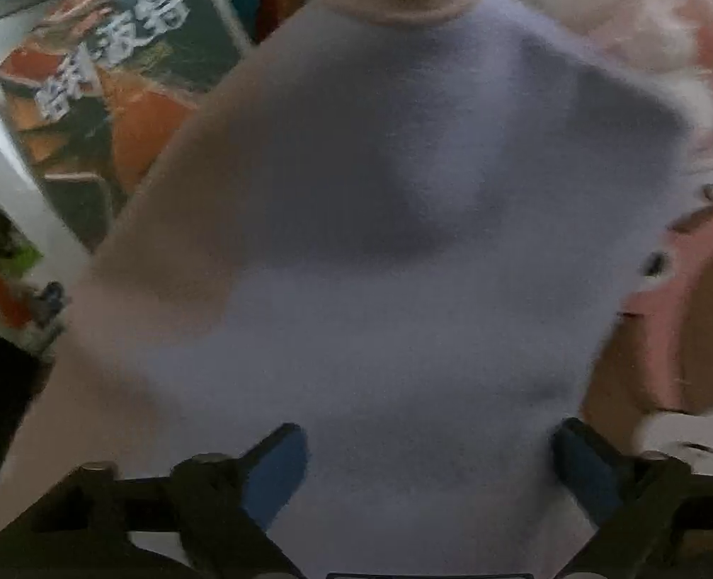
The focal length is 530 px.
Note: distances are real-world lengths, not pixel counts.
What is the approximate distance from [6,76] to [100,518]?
13.31 inches

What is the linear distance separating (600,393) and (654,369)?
2.0 centimetres

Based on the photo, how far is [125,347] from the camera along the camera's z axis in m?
0.247

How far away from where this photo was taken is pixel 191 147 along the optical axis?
0.699ft

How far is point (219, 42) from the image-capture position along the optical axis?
10.38 inches

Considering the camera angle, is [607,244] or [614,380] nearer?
[614,380]

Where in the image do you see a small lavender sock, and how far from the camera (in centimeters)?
(372,242), 20.6 centimeters

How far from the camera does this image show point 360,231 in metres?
0.207

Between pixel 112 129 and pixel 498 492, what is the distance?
0.279 metres

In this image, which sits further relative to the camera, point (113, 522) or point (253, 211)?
point (253, 211)

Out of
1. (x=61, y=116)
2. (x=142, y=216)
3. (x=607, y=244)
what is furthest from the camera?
(x=61, y=116)

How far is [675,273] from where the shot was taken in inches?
6.86

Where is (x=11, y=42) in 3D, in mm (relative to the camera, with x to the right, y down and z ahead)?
(-317, -218, 362)

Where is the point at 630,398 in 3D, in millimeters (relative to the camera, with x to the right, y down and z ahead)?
(87, 35, 152)

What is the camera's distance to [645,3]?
0.578 feet

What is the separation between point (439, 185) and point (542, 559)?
0.135m

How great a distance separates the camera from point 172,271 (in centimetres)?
24.9

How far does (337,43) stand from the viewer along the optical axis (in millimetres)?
165
